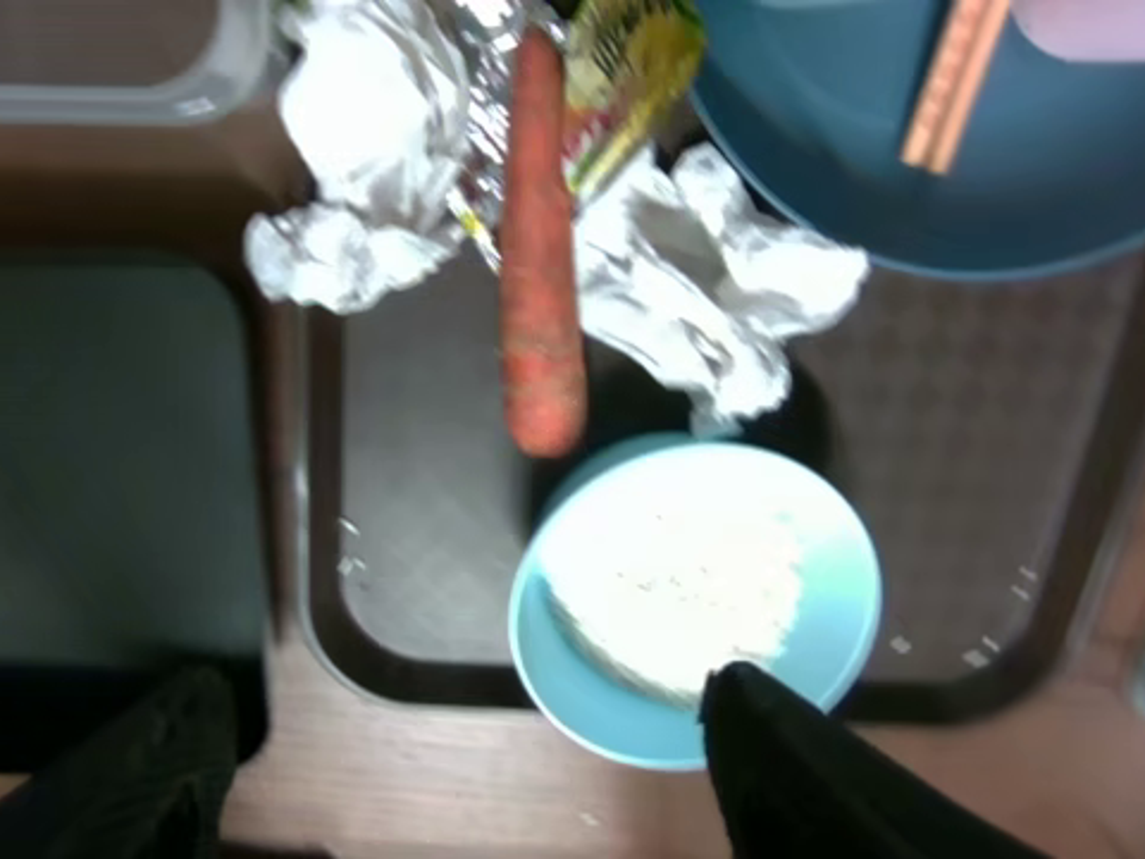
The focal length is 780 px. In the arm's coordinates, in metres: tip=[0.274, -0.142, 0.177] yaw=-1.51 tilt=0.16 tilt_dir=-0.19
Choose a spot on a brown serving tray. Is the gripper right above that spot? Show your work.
Brown serving tray: pixel (967, 413)
Going straight down, the gripper lands at: (439, 370)
Error right in the picture: about 0.191 m
Error up in the picture: about -0.015 m
Picture right, in the arm's axes = (cos(yaw), sin(yaw)) = (cos(-1.51), sin(-1.51)) = (0.061, -0.998)
Picture up, in the arm's axes = (-sin(yaw), cos(yaw)) = (0.998, 0.061)
Move = error right * picture right + error up * picture up = 0.191 * (0.061, -0.998) + (-0.015) * (0.998, 0.061) = (-0.003, -0.192) m
Goal = tip + move = (0.274, -0.142) + (-0.003, -0.192) = (0.271, -0.334) m
Distance to move = sqrt((-0.003)^2 + (-0.192)^2) = 0.192 m
Lined up (within 0.02 m)? 0.192 >= 0.02, so no
